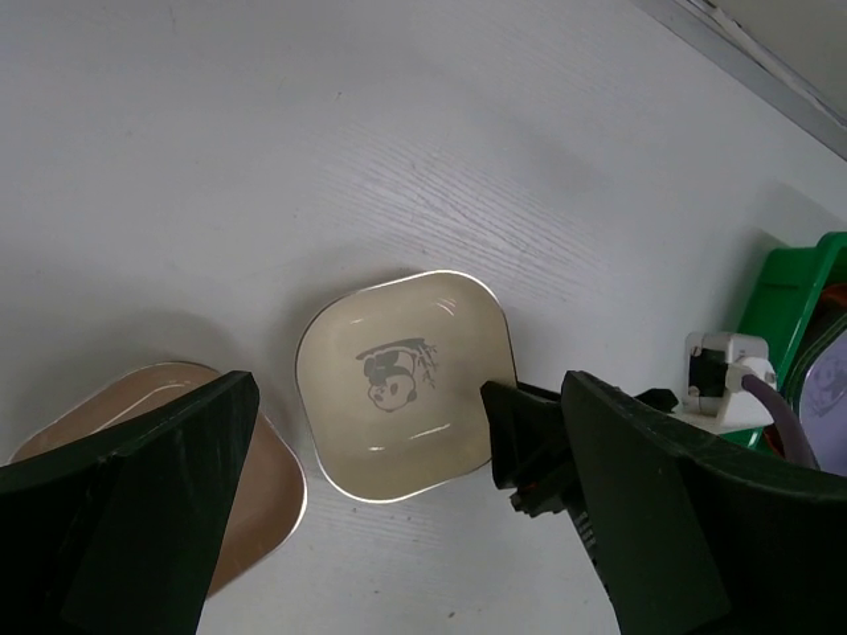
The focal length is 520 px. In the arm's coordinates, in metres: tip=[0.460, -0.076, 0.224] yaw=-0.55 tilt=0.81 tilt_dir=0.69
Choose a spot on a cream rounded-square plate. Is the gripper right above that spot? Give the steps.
Cream rounded-square plate: at (395, 360)
Going straight down, the gripper lands at: (320, 310)
Gap right in the picture ≈ 0.050 m
Gap up in the picture ≈ -0.037 m
Picture right, in the arm's axes = (cos(yaw), sin(yaw)) = (cos(-0.55), sin(-0.55)) = (0.853, -0.523)
Picture up, in the arm's axes = (-sin(yaw), cos(yaw)) = (0.523, 0.853)
Move = gap right × picture right + gap up × picture up = 0.050 × (0.853, -0.523) + (-0.037) × (0.523, 0.853) = (0.023, -0.058) m
New position = tip + move = (0.460, -0.076) + (0.023, -0.058) = (0.483, -0.134) m
Distance to move = √(0.023² + (-0.058)²) = 0.062 m
Lined up (within 0.02 m)? 0.062 ≥ 0.02, so no
